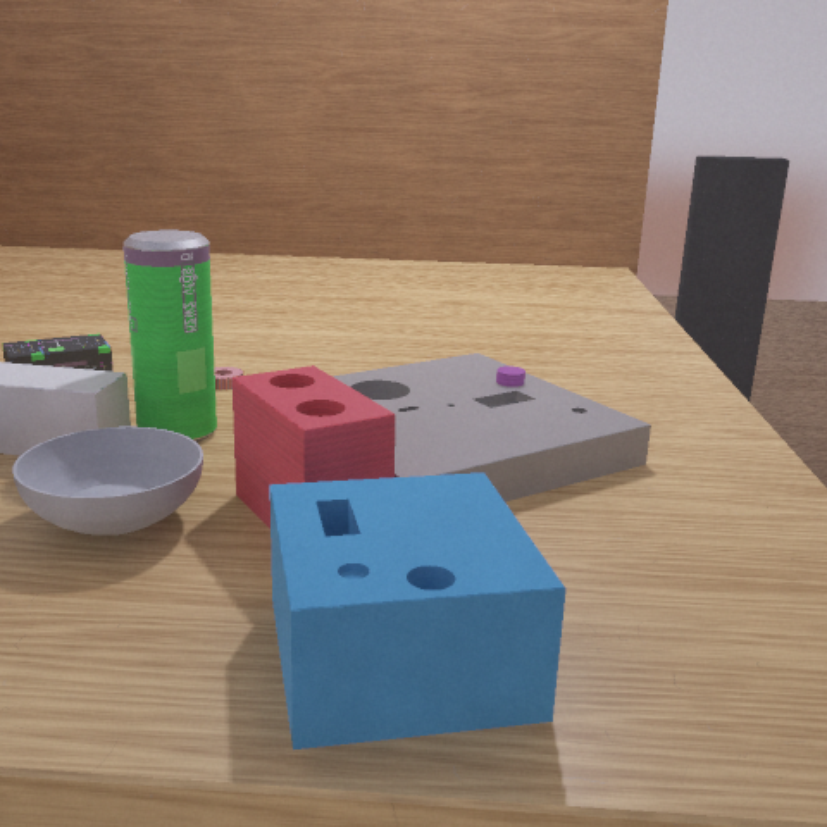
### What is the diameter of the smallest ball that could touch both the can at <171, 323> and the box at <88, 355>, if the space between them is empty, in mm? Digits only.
128

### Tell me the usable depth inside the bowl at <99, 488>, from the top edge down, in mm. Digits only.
28

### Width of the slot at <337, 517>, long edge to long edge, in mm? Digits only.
14

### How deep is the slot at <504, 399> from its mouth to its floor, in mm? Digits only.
8

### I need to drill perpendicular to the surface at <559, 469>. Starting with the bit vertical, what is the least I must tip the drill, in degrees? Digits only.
90

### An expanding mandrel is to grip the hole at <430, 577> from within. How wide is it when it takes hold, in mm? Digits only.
18

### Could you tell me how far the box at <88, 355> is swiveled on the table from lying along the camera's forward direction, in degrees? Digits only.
61

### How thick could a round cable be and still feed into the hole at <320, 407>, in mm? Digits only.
26

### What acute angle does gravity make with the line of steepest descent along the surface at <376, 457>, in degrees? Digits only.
0

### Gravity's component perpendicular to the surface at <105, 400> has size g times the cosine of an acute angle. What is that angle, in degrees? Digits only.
90

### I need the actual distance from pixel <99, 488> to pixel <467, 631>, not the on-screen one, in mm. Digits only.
275

